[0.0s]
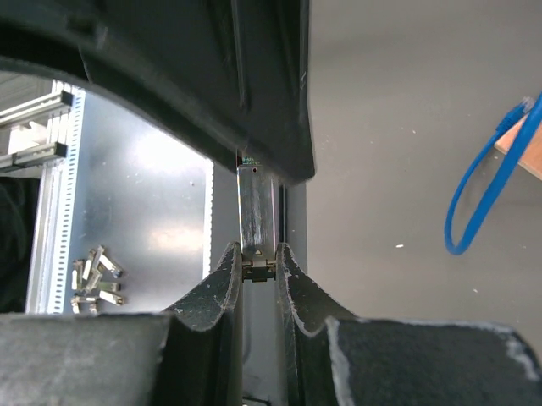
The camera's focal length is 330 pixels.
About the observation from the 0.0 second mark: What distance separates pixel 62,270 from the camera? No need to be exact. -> 68 centimeters
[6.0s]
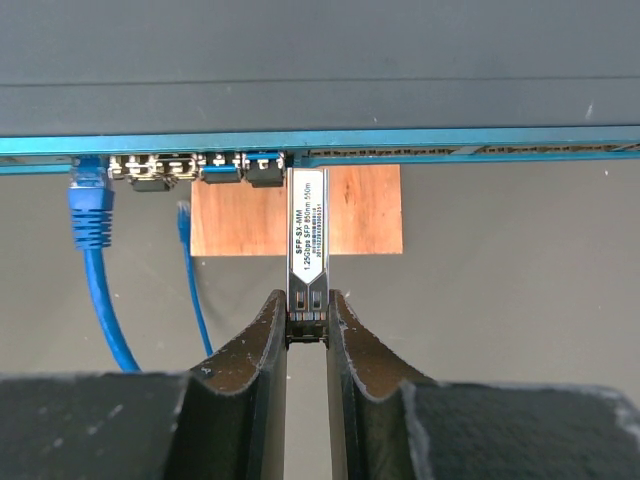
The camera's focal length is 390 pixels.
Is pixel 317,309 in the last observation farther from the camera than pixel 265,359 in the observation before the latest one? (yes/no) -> No
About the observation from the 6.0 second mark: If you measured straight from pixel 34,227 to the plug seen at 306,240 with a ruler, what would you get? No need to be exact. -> 40 centimeters
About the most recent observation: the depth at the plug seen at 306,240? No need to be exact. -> 12 centimeters
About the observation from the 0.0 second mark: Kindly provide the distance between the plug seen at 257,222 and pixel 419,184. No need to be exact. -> 33 centimeters
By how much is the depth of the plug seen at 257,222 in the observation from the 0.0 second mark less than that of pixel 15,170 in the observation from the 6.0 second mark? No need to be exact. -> 3 centimeters
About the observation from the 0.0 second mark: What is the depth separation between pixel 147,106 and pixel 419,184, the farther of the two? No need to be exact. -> 27 centimeters
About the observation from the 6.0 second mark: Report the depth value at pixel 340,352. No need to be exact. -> 9 centimeters
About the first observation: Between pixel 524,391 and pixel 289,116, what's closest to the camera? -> Pixel 524,391
